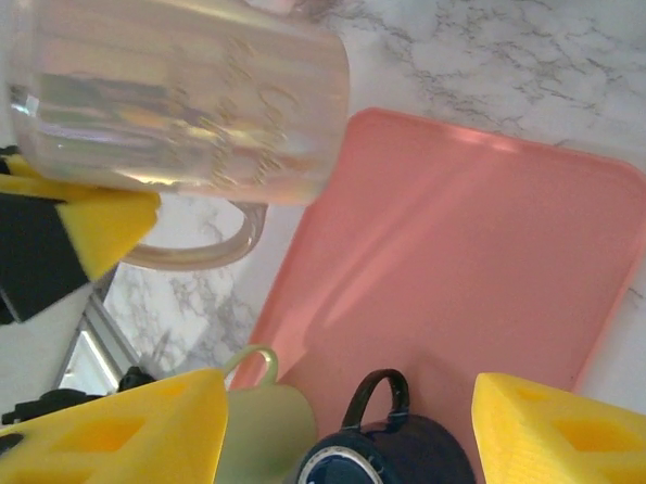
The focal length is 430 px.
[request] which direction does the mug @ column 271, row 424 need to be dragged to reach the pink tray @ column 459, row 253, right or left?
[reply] right
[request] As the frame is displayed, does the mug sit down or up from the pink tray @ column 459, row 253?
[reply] down
